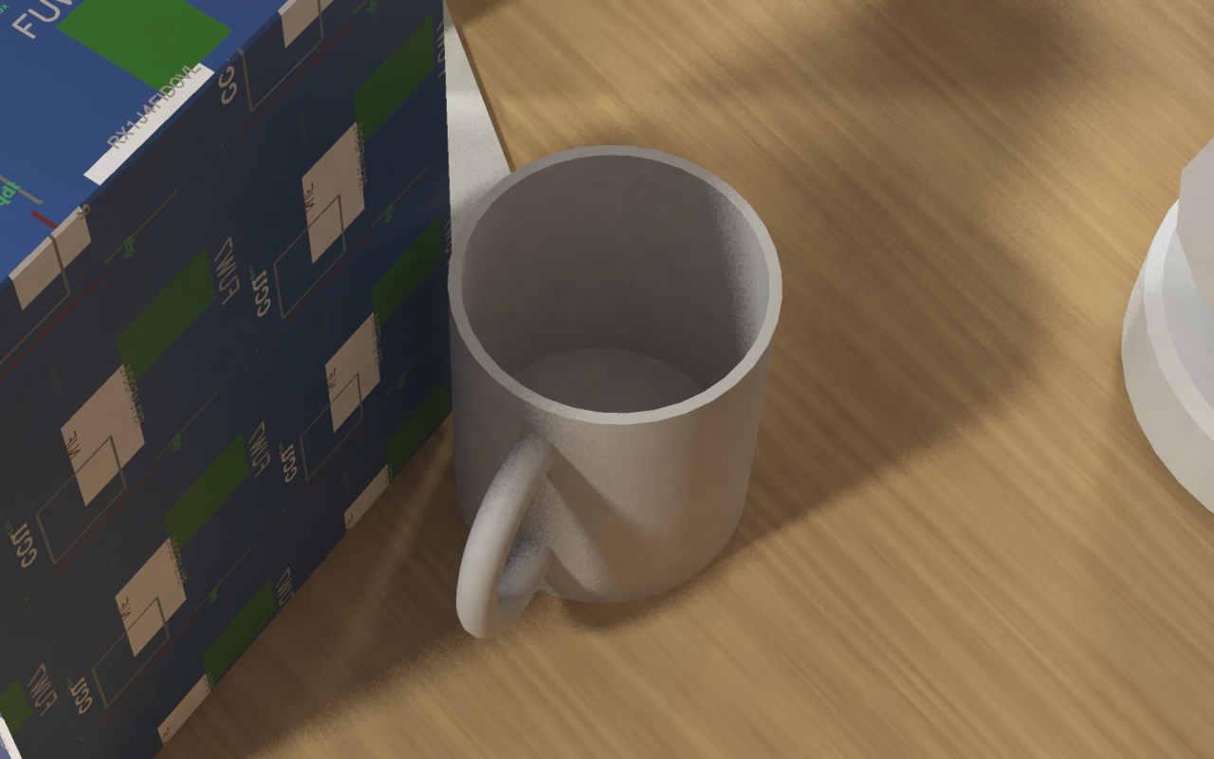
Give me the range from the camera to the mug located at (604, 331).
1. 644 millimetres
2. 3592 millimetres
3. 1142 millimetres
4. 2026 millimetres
1.
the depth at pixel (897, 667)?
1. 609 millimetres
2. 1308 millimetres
1.
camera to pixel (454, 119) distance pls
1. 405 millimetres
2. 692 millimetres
2.
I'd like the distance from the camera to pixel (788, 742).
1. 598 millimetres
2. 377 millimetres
1.
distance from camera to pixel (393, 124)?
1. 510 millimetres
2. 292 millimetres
1.
